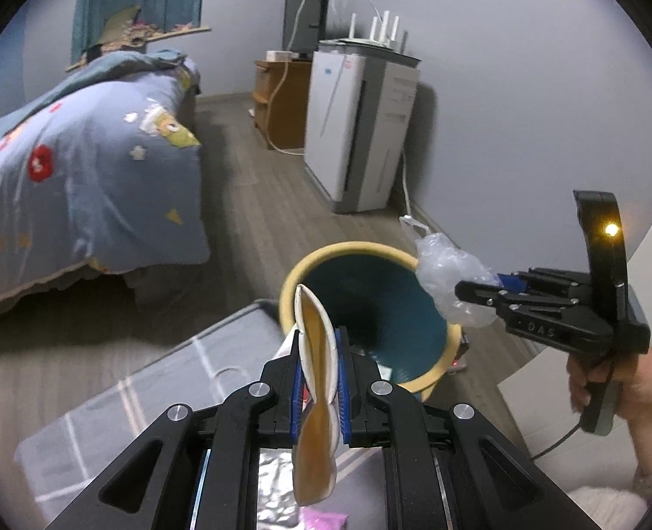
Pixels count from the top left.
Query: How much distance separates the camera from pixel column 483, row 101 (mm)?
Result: 544 mm
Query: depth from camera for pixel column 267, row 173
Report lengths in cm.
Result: 113.5 cm
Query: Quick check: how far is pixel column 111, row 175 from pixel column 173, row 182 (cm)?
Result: 12.4 cm
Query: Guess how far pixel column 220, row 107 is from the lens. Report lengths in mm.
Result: 2051 mm
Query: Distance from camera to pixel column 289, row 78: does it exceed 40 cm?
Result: Yes
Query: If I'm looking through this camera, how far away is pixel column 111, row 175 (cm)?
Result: 33.4 cm
